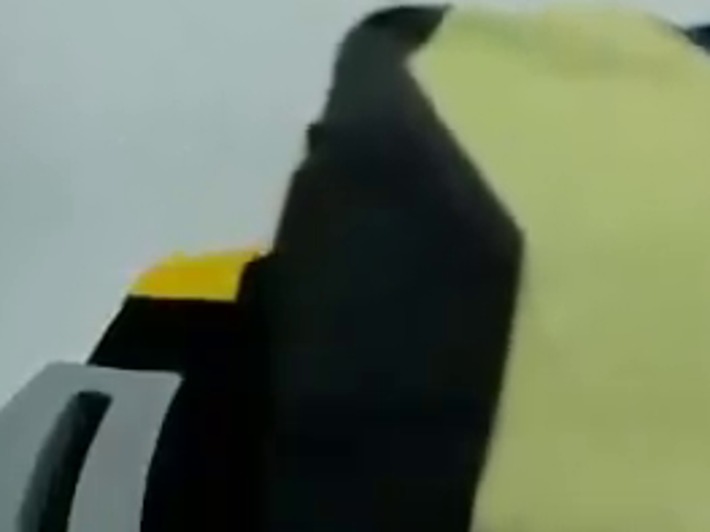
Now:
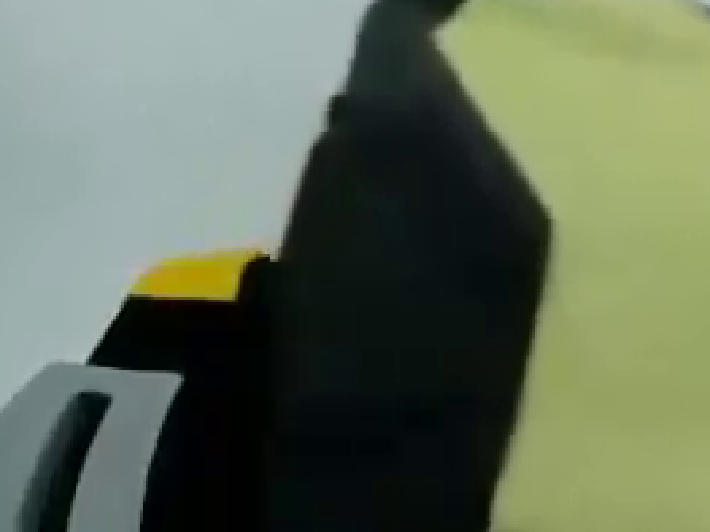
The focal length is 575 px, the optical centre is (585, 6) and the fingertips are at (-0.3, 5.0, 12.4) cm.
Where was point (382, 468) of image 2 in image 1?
[369, 473]
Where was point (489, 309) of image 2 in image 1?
[468, 320]
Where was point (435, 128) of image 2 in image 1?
[410, 153]
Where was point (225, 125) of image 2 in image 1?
[208, 152]
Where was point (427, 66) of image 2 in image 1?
[402, 93]
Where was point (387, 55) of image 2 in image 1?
[363, 83]
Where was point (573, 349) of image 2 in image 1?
[550, 359]
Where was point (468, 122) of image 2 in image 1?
[442, 147]
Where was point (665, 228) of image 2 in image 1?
[638, 243]
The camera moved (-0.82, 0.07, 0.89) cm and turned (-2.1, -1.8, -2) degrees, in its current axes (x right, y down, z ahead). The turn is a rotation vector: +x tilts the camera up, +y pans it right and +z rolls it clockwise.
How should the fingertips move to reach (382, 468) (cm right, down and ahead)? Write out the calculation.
Same point in image 1: (369, 473)
Lens distortion: too large to triangulate
Depth ~ 13.4 cm
Right of the camera ~ -6.7 cm
Down from the camera ~ 15.2 cm
From the fingertips = (right, down, depth) - fingertips = (-6.7, 15.2, 13.4) - (-0.3, 5.0, 12.4) = (-6.4, 10.2, 1.0) cm
Between the fingers? no
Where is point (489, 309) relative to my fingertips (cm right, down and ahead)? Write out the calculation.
Same point in image 1: (468, 320)
Lens distortion: too large to triangulate
Depth ~ 20.8 cm
Right of the camera ~ -3.9 cm
Down from the camera ~ 12.3 cm
From the fingertips = (right, down, depth) - fingertips = (-3.9, 12.3, 20.8) - (-0.3, 5.0, 12.4) = (-3.6, 7.3, 8.4) cm
Between the fingers? no
